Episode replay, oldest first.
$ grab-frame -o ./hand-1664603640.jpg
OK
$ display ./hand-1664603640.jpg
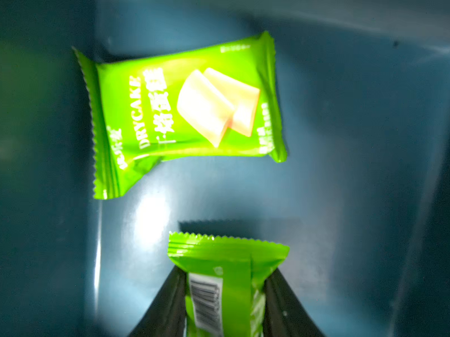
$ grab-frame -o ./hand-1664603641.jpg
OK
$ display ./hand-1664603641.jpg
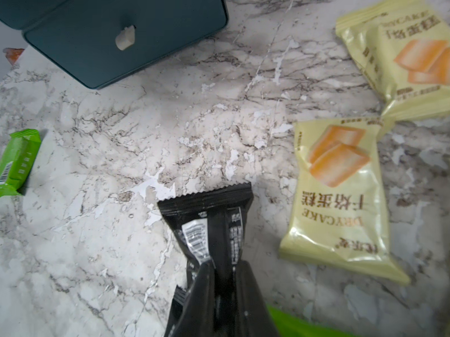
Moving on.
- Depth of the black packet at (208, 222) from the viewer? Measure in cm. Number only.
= 9.6
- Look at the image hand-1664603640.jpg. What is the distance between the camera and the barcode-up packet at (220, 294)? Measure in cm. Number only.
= 7.1
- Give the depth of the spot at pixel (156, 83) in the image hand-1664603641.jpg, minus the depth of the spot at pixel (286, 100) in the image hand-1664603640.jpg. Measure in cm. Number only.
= 11.2
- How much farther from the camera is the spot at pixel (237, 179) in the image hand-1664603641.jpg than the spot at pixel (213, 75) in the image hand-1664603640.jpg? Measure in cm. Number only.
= 6.3
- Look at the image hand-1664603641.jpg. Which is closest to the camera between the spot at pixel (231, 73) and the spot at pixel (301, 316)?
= spot at pixel (301, 316)
